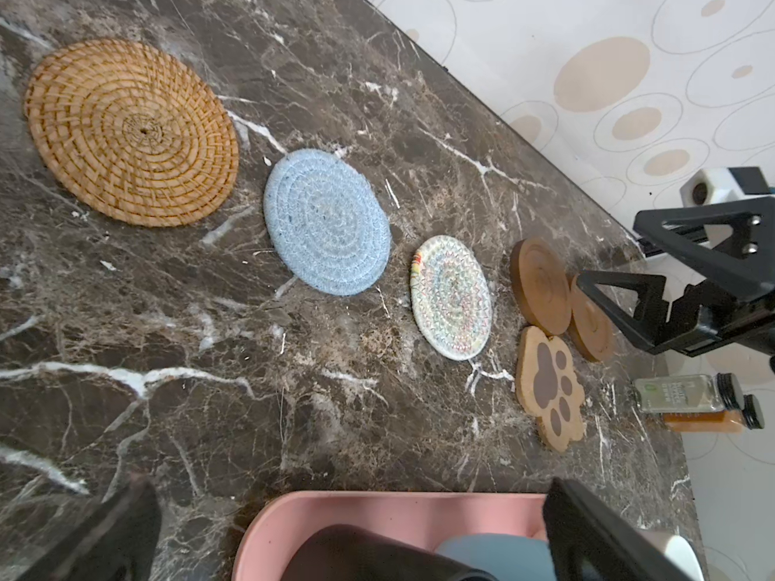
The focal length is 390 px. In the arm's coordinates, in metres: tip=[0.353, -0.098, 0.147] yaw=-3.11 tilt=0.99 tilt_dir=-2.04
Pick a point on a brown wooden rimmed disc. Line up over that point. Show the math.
Brown wooden rimmed disc: pixel (539, 278)
Going straight down, the gripper lands at: (185, 473)
Gap right in the picture ≈ 0.359 m
Gap up in the picture ≈ 0.171 m
Picture right, in the arm's axes = (cos(yaw), sin(yaw)) = (cos(-3.11), sin(-3.11)) = (-1.000, -0.032)
Picture up, in the arm's axes = (-sin(yaw), cos(yaw)) = (0.032, -1.000)
Move = gap right × picture right + gap up × picture up = 0.359 × (-1.000, -0.032) + 0.171 × (0.032, -1.000) = (-0.354, -0.182) m
Target = tip + move = (0.353, -0.098) + (-0.354, -0.182) = (-0.001, -0.280) m
Length of the move = √((-0.354)² + (-0.182)²) = 0.398 m
Lined up before the move (within 0.02 m)? 0.398 ≥ 0.02, so no
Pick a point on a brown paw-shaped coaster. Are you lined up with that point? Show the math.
Brown paw-shaped coaster: pixel (550, 393)
Going straight down, the gripper lands at: (185, 473)
Gap right in the picture ≈ 0.359 m
Gap up in the picture ≈ 0.054 m
Picture right, in the arm's axes = (cos(yaw), sin(yaw)) = (cos(-3.11), sin(-3.11)) = (-1.000, -0.032)
Picture up, in the arm's axes = (-sin(yaw), cos(yaw)) = (0.032, -1.000)
Move = gap right × picture right + gap up × picture up = 0.359 × (-1.000, -0.032) + 0.054 × (0.032, -1.000) = (-0.357, -0.065) m
Target = tip + move = (0.353, -0.098) + (-0.357, -0.065) = (-0.004, -0.163) m
Length of the move = √((-0.357)² + (-0.065)²) = 0.363 m
Lined up (within 0.02 m)? 0.363 ≥ 0.02, so no
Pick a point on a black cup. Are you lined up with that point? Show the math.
Black cup: pixel (360, 580)
Going straight down, the gripper lands at: (185, 473)
Gap right in the picture ≈ 0.066 m
Gap up in the picture ≈ -0.042 m
Picture right, in the arm's axes = (cos(yaw), sin(yaw)) = (cos(-3.11), sin(-3.11)) = (-1.000, -0.032)
Picture up, in the arm's axes = (-sin(yaw), cos(yaw)) = (0.032, -1.000)
Move = gap right × picture right + gap up × picture up = 0.066 × (-1.000, -0.032) + (-0.042) × (0.032, -1.000) = (-0.067, 0.040) m
Target = tip + move = (0.353, -0.098) + (-0.067, 0.040) = (0.286, -0.058) m
Length of the move = √((-0.067)² + 0.040²) = 0.078 m
Lined up (within 0.02 m)? 0.078 ≥ 0.02, so no
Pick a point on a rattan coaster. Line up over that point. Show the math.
Rattan coaster: pixel (130, 126)
Going straight down, the gripper lands at: (185, 473)
Gap right in the picture ≈ -0.055 m
Gap up in the picture ≈ 0.167 m
Picture right, in the arm's axes = (cos(yaw), sin(yaw)) = (cos(-3.11), sin(-3.11)) = (-1.000, -0.032)
Picture up, in the arm's axes = (-sin(yaw), cos(yaw)) = (0.032, -1.000)
Move = gap right × picture right + gap up × picture up = -0.055 × (-1.000, -0.032) + 0.167 × (0.032, -1.000) = (0.060, -0.165) m
Target = tip + move = (0.353, -0.098) + (0.060, -0.165) = (0.413, -0.263) m
Length of the move = √(0.060² + (-0.165)²) = 0.176 m
Lined up before the move (within 0.02 m)? 0.176 ≥ 0.02, so no
